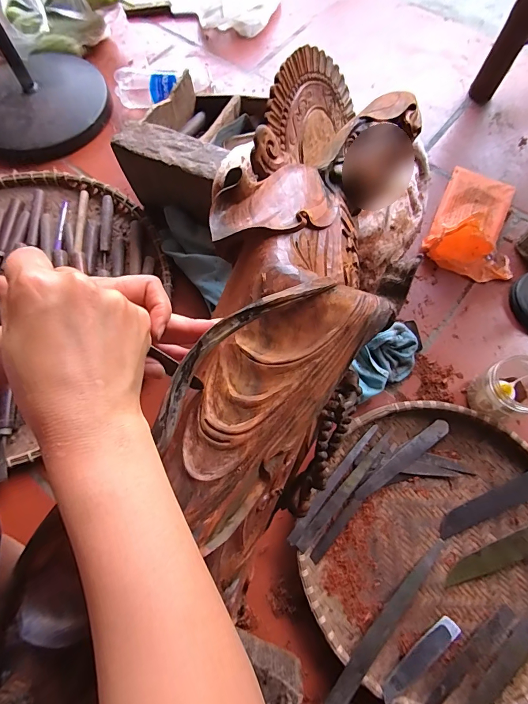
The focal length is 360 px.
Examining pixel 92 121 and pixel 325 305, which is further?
pixel 92 121

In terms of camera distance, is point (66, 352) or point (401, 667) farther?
point (401, 667)

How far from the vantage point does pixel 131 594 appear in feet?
0.521

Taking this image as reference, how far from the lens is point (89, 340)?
0.187 metres

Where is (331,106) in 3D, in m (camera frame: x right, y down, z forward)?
(0.076, -0.276, 0.409)

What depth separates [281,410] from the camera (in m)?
0.253

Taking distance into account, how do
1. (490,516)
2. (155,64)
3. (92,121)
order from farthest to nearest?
(155,64) > (92,121) > (490,516)

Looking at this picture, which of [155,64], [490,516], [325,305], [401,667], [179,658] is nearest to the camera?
[179,658]

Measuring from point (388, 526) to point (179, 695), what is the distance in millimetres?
378

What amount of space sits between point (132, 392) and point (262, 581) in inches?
14.23

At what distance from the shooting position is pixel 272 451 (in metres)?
0.251

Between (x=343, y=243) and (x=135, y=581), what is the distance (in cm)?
28.1

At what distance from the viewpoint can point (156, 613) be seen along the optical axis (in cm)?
15.7

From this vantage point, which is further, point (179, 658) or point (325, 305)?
point (325, 305)

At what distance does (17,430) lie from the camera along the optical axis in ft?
1.697

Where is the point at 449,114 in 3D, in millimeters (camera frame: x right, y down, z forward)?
(371, -474, 721)

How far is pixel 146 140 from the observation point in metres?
0.533

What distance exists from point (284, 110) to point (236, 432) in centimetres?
31.4

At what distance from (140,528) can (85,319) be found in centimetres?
10.8

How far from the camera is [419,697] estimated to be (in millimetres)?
384

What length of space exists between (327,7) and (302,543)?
114.4 cm

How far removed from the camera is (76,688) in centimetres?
23.4

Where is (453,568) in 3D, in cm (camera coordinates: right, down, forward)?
(23.4, 26.8, 43.4)
